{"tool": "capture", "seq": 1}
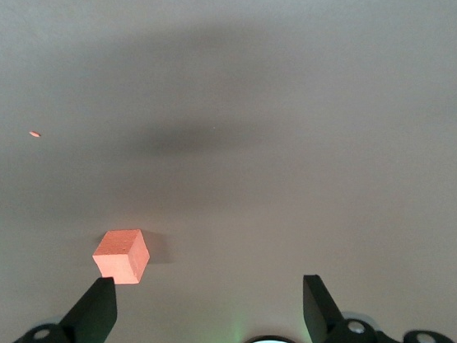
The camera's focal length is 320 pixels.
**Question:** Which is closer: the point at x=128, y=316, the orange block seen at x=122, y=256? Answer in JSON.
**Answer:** {"answer": "orange block seen at x=122, y=256"}

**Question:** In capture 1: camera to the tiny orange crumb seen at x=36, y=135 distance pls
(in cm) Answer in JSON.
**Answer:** {"answer_cm": 47.5}

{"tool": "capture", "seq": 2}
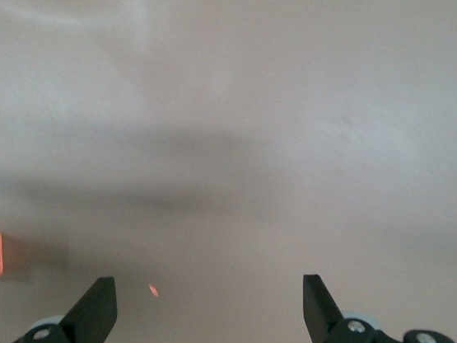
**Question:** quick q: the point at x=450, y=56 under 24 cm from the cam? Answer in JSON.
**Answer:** {"answer": false}

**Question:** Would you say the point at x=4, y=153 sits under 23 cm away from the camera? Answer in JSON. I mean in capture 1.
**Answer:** {"answer": false}

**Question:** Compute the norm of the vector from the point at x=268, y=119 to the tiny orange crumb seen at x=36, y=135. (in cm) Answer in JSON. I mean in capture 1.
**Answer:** {"answer_cm": 34.5}

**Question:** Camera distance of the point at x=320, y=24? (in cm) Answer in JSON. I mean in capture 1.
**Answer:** {"answer_cm": 36.0}

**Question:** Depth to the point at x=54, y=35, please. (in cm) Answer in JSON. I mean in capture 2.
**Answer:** {"answer_cm": 44.2}

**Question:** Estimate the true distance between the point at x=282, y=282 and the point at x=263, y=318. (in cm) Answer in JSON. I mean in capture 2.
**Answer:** {"answer_cm": 6.0}

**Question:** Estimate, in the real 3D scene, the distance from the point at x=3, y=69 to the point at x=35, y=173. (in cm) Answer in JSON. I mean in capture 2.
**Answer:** {"answer_cm": 15.7}

